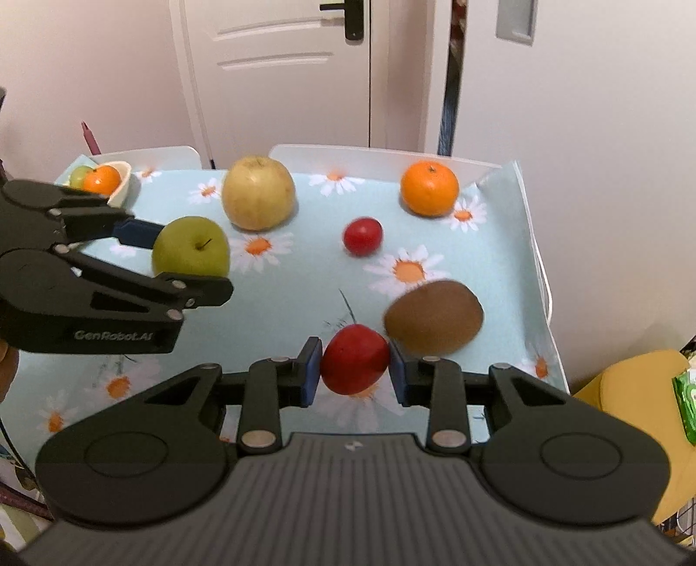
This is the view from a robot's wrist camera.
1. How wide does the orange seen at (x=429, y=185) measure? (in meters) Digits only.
0.057
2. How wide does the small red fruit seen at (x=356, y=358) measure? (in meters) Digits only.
0.026
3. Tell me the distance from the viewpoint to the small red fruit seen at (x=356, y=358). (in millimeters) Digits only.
128
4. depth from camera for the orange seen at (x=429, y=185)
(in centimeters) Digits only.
29.3
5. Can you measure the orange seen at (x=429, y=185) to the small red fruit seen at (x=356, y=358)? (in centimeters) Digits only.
21.3
